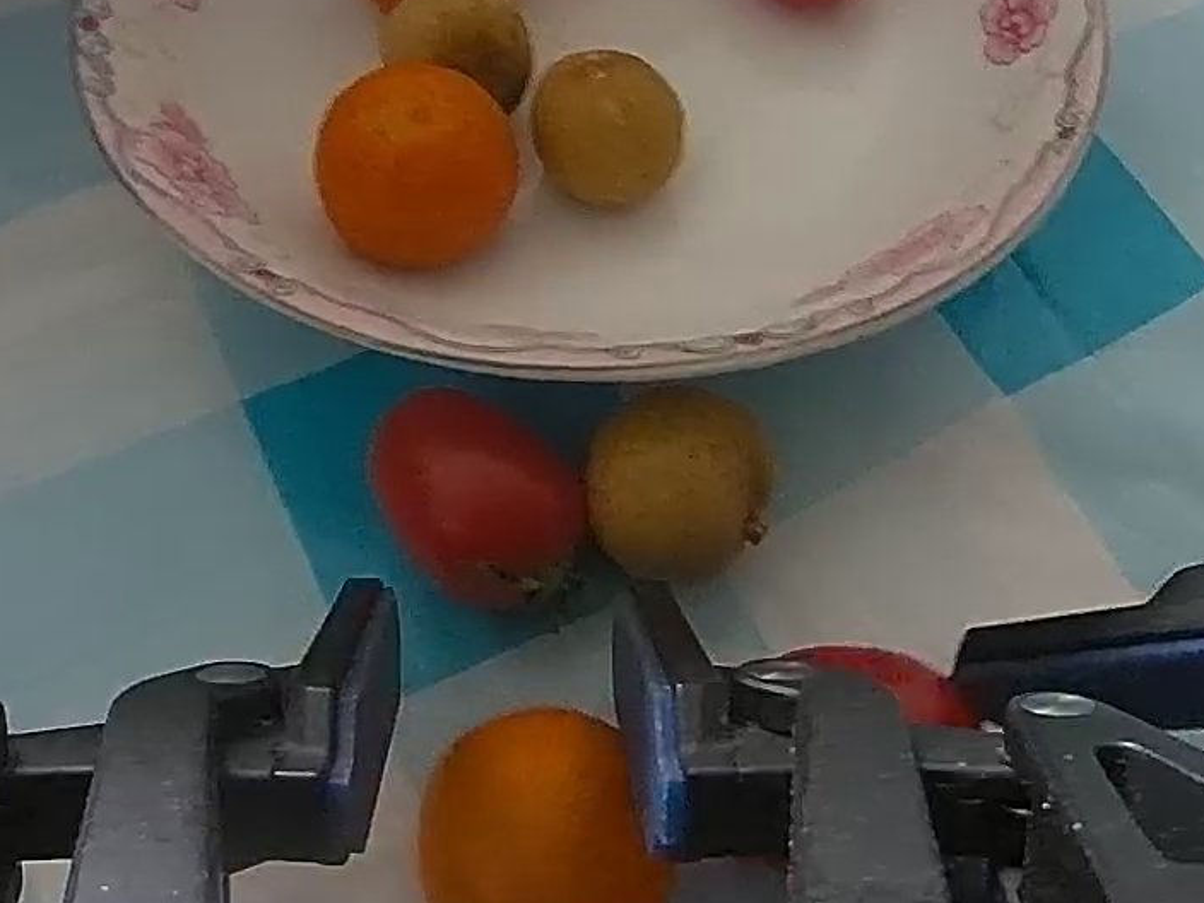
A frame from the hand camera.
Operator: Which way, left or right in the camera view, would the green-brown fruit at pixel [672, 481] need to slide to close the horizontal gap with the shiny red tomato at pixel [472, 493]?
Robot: left
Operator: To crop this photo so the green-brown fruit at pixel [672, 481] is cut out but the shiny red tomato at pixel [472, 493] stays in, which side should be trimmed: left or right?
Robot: right
